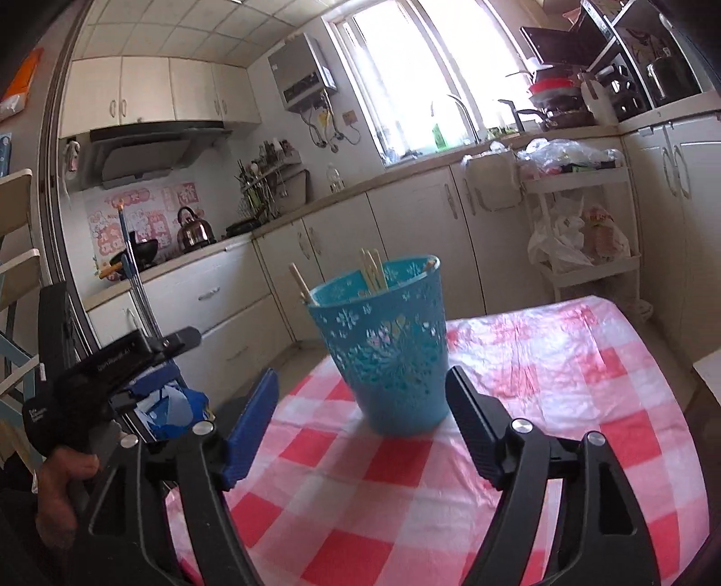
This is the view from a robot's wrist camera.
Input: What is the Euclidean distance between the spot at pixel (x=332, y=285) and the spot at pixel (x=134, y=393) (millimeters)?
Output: It's about 248 millimeters.
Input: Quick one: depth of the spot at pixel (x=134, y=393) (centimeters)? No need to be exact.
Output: 19 centimeters, roughly.
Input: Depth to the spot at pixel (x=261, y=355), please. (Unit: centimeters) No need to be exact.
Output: 144 centimeters or so.
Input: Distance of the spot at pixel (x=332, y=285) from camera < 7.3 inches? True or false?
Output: False
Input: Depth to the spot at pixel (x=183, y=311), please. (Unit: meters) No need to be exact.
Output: 1.07 meters from the camera.
